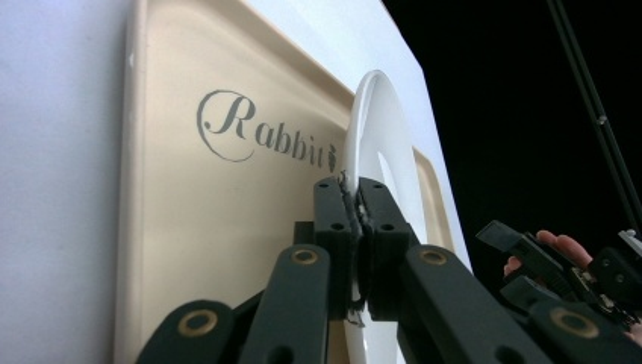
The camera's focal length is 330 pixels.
(1) How far back from the lens is the spot at column 303, row 197? (in meters)
Solution: 0.176 meters
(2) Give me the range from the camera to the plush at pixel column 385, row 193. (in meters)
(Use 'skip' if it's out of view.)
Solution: skip
(3) The tray at pixel column 188, row 228 — depth? (in meters)
(Use 'skip' if it's out of view.)
Solution: 0.110 meters
(4) Is the spot at column 441, row 228 at less than 0.9 meters from the camera?
Solution: yes
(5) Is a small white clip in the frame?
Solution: no
